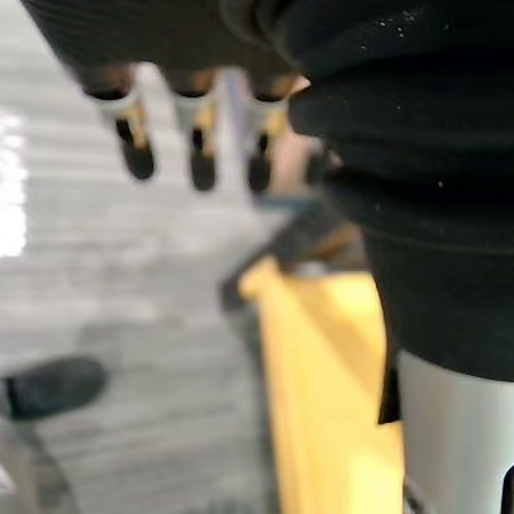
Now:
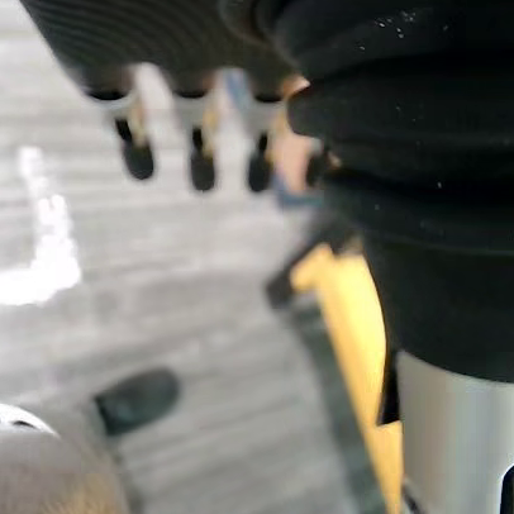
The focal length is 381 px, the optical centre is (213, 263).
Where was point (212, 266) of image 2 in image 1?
[167, 256]
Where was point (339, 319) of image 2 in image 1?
[274, 336]
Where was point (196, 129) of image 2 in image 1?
on the gripper
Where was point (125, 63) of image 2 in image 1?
on the gripper
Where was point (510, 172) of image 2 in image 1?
on the gripper
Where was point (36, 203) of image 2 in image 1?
out of view
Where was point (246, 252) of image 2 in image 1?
[207, 247]
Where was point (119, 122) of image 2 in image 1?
on the gripper
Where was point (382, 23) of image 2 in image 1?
on the gripper
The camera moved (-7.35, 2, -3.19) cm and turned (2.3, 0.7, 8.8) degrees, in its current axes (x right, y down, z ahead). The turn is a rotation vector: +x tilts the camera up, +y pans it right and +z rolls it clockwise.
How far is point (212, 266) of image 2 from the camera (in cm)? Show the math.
Match in image 1: (167, 256)
Lens distortion: small
Without the rotation = (167, 256) rotated by (-2.3, -0.7, -8.8) degrees = (163, 279)
Shift in x = 163 - 212 = -49 px
Pixels from centre = 163 - 213 = -50 px
Depth = (focal length * move right - pixels from centre * move ahead) / shift = (381 * (-7.35) - (-50) * (-3.19)) / (-49) = (-2800.35 - 159.5) / (-49) = -2959.85 / (-49) = 60.4 cm
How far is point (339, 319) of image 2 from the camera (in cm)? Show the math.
Match in image 1: (274, 336)
Lens distortion: small
Without the rotation = (274, 336) rotated by (-2.3, -0.7, -8.8) degrees = (281, 342)
Shift in x = 281 - 339 = -58 px
Pixels from centre = 281 - 213 = 68 px
Depth = (focal length * move right - pixels from centre * move ahead) / shift = (381 * (-7.35) - 68 * (-3.19)) / (-58) = (-2800.35 - (-216.92)) / (-58) = -2583.43 / (-58) = 44.5 cm
